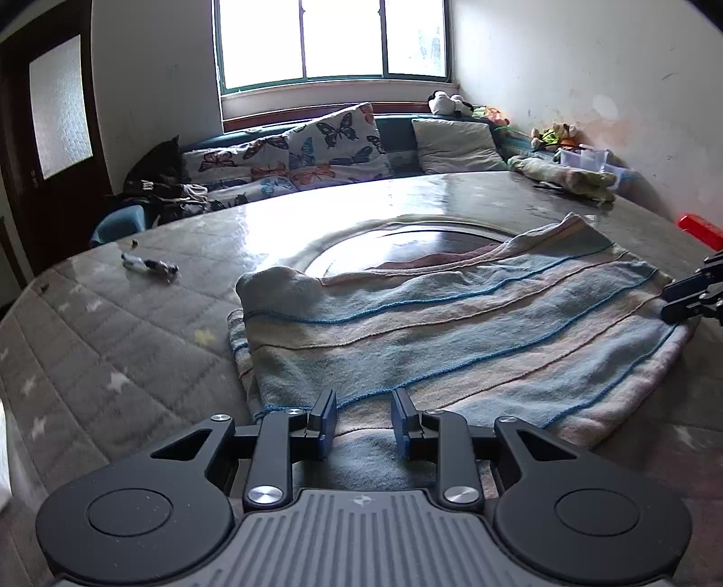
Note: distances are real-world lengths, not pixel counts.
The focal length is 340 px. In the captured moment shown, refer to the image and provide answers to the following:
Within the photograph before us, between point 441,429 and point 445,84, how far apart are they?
3316 millimetres

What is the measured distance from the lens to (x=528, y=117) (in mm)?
1958

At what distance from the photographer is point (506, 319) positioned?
0.212m

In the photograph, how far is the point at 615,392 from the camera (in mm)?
151

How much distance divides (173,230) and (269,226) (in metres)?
0.173

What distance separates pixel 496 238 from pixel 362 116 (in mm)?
1740

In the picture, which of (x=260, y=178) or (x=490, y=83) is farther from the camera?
(x=490, y=83)

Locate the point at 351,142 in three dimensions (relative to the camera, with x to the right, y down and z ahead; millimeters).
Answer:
(-76, -1002, 1738)

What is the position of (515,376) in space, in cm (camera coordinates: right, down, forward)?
(8.5, 3.3, 17.4)

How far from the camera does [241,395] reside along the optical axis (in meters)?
0.189

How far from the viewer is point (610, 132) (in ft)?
4.545

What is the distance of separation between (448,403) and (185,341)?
0.195 m

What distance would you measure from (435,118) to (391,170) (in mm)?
576

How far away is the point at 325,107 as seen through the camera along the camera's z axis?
204.8 centimetres

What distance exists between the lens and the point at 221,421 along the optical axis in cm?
9.2

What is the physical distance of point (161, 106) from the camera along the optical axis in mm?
1393

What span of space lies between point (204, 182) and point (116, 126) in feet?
2.517

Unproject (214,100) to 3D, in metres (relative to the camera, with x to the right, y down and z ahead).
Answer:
(-0.878, -1.269, 1.521)

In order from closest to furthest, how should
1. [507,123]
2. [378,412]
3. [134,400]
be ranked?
1. [378,412]
2. [134,400]
3. [507,123]

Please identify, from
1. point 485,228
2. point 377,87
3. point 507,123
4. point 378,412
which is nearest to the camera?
point 378,412

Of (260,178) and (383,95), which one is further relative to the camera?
(383,95)

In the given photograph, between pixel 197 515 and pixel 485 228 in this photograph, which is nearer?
pixel 197 515

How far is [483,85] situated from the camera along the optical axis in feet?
7.303
